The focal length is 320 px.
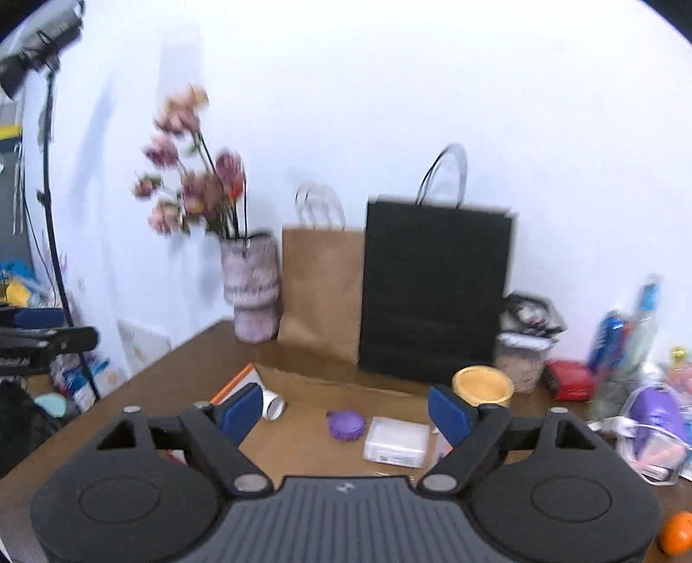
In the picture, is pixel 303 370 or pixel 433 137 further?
pixel 303 370

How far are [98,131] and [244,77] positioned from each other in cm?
80.9

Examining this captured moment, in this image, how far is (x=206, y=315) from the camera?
0.927m

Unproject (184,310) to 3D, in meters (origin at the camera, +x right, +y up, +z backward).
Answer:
(-0.538, 0.007, -0.966)

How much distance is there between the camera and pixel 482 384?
1.522 feet

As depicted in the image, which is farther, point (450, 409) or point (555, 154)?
point (555, 154)

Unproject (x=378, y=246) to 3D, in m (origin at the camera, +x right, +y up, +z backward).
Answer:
(0.053, 0.114, -0.542)

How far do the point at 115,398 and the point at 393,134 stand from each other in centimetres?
75.2

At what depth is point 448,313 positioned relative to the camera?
0.531 m

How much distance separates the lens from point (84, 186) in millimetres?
986

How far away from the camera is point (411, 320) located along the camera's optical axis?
56.3 cm

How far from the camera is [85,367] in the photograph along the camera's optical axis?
77.2cm

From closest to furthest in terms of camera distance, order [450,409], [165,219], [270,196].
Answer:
[450,409]
[165,219]
[270,196]

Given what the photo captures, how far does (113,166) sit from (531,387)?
144.7cm

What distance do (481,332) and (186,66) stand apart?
3.312 ft

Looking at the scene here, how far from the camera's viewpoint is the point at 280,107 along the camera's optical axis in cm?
60.0

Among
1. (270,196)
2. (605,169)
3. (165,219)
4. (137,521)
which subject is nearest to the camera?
(137,521)

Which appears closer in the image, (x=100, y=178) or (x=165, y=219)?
(x=165, y=219)

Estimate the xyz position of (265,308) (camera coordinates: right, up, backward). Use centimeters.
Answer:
(-18.6, 1.0, -71.5)

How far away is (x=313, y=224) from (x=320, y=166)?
13.0 cm

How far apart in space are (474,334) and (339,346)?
27.5 centimetres

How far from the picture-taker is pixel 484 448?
6.8 centimetres

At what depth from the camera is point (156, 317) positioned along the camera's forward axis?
1047 millimetres
